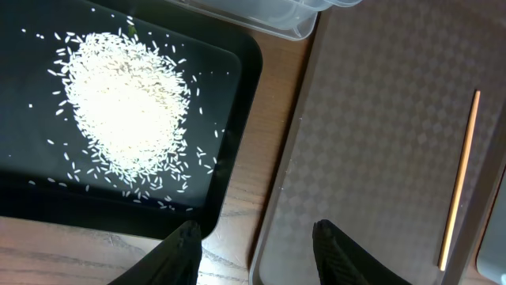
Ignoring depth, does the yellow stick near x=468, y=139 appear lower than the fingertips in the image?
No.

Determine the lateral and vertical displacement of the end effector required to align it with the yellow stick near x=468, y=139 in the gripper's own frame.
10.9 inches to the right / 2.7 inches down.

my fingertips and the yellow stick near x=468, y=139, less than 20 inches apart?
Yes.

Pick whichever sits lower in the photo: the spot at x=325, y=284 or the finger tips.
The spot at x=325, y=284.

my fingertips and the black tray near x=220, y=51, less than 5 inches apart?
No.

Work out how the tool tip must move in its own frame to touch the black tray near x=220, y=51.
1.3 inches to the left / 1.7 inches up / 7.3 inches forward.

